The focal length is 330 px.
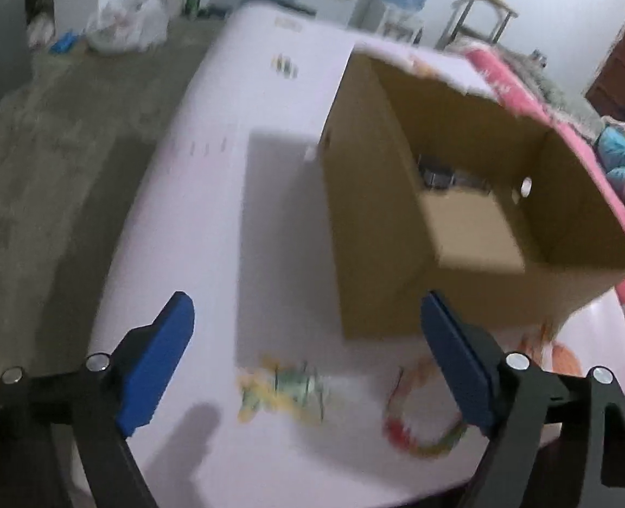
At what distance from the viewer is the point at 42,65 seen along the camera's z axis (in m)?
0.90

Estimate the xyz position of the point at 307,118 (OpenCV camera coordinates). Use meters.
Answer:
(-0.005, -0.151, 0.353)

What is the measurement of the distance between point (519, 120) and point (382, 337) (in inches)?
11.74

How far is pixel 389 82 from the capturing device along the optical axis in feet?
0.90

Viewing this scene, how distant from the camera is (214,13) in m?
1.50

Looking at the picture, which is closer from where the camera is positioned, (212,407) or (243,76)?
(212,407)

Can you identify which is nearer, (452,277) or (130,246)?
(452,277)

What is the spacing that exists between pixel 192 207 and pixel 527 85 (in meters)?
0.88

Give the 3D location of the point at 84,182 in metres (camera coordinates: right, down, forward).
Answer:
(-0.618, -0.172, 0.735)

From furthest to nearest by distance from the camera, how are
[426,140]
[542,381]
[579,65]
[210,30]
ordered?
[579,65]
[210,30]
[426,140]
[542,381]

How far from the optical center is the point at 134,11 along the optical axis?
1.02 metres

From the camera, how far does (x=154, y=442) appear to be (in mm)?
155

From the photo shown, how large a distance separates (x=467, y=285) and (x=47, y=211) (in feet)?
2.99

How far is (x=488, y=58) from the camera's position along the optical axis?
67.6 cm

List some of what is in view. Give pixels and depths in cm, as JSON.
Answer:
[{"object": "table", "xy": [208, 188], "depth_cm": 26.1}]

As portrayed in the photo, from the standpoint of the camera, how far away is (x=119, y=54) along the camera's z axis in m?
1.07

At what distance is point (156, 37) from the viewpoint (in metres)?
1.17

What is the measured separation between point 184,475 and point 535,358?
309 mm
